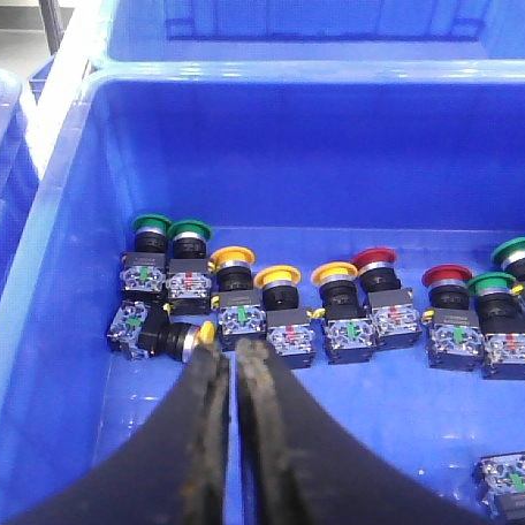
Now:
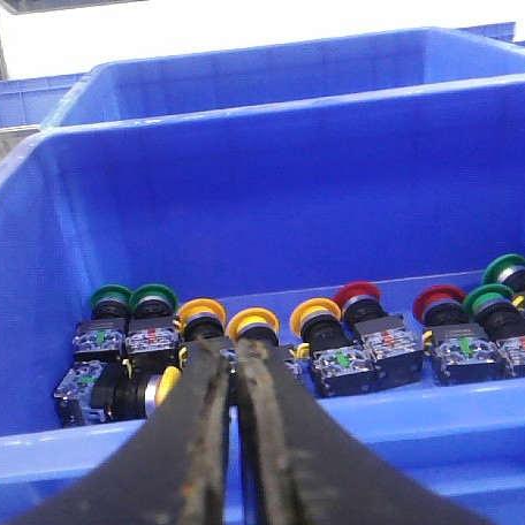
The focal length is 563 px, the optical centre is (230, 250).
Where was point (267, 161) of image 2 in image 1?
[316, 126]
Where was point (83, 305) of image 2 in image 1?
[126, 227]
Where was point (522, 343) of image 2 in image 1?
[507, 340]
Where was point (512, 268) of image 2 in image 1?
[522, 252]
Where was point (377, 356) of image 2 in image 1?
[381, 331]
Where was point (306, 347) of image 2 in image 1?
[322, 312]
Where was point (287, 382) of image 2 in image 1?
on the gripper
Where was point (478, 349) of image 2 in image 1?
[468, 338]
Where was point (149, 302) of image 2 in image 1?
[186, 239]
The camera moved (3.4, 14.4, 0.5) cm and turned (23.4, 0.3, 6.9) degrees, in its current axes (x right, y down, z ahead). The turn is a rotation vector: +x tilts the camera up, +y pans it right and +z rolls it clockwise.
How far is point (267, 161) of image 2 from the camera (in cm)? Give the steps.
In image 1: (316, 126)
Lens distortion: small
With the camera's turn undone = (316, 126) rotated by (-23.4, -0.3, -6.9) degrees = (311, 349)
Shift in y = 349 − 161 = 188 px
Pixels from centre = 349 − 250 = 99 px
Depth = (focal length × move down − pixels from centre × move ahead) ÷ shift = (563 × 14.4 − 99 × 0.5) ÷ 188 = (8107.2 − 49.5) ÷ 188 = 8057.7 ÷ 188 = 42.9 cm
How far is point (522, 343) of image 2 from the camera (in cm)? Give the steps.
In image 1: (507, 340)
Lens distortion: small
With the camera's turn undone = (507, 340) rotated by (-23.4, -0.3, -6.9) degrees = (571, 564)
Shift in y = 564 − 343 = 221 px
Pixels from centre = 564 − 250 = 314 px
Depth = (focal length × move down − pixels from centre × move ahead) ÷ shift = (563 × 14.4 − 314 × 0.5) ÷ 221 = (8107.2 − 157) ÷ 221 = 7950.2 ÷ 221 = 36.0 cm
